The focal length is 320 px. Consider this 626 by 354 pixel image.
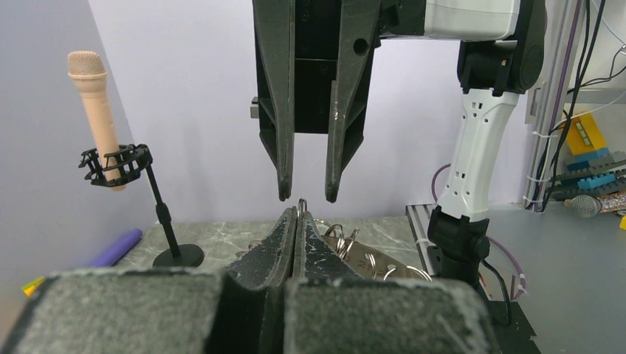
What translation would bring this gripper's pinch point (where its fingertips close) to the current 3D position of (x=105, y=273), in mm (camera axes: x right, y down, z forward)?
(-17, -7, -115)

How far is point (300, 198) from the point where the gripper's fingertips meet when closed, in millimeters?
712

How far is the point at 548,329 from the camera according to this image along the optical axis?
0.466 meters

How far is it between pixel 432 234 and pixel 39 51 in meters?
0.802

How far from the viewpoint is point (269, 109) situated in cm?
19.1

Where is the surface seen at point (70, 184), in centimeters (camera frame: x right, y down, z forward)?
(-50.4, 1.0, 65.7)

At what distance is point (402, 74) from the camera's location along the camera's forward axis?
0.715 m

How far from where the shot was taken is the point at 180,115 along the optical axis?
809 millimetres

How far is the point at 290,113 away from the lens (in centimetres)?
15.9

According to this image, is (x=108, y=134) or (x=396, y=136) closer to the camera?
(x=108, y=134)

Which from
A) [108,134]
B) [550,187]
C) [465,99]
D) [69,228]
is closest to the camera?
[465,99]

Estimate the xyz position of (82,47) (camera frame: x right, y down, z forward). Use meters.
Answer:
(-0.511, -0.292, 0.700)

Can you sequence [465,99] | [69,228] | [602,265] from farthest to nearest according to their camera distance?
[69,228] → [602,265] → [465,99]

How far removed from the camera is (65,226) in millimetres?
641

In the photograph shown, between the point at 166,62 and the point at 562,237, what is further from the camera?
the point at 166,62

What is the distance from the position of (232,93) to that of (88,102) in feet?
1.097

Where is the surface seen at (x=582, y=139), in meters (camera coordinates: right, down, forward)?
(0.654, -0.097, 0.761)

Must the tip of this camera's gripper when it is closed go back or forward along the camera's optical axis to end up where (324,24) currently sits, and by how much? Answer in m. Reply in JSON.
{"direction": "forward", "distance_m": 0.027}

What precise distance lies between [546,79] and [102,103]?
0.849 m

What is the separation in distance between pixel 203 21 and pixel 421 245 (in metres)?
0.695

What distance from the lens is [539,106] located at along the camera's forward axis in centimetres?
69.4

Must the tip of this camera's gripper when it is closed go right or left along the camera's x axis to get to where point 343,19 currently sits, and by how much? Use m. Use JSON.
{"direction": "right", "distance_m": 0.022}

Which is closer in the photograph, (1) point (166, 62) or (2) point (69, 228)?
(2) point (69, 228)

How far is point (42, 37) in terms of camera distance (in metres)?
0.612

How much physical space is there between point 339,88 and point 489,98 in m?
0.358

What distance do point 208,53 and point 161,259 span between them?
48.8 cm

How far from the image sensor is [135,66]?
2.529 feet
